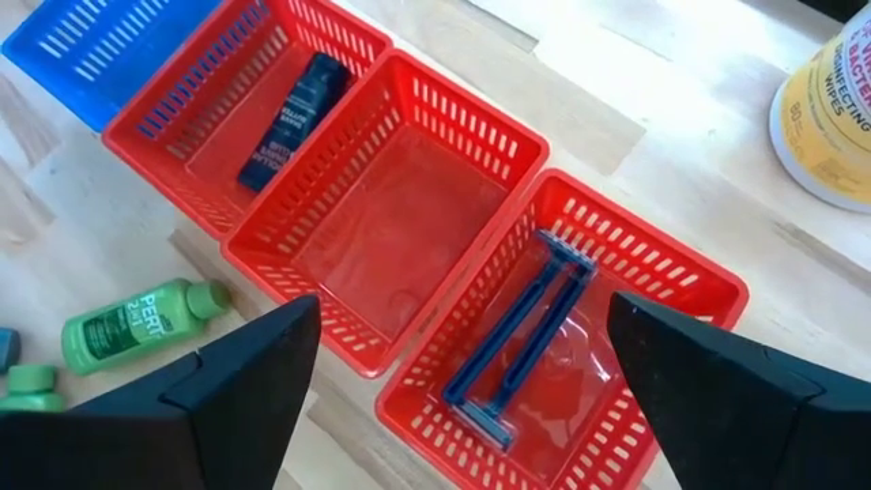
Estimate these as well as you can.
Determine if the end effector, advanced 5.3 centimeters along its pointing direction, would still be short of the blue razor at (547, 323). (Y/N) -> Y
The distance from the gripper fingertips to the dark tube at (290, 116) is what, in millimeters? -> approx. 236 millimeters
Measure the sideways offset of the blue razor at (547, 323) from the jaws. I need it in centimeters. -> right by 5.5 centimeters
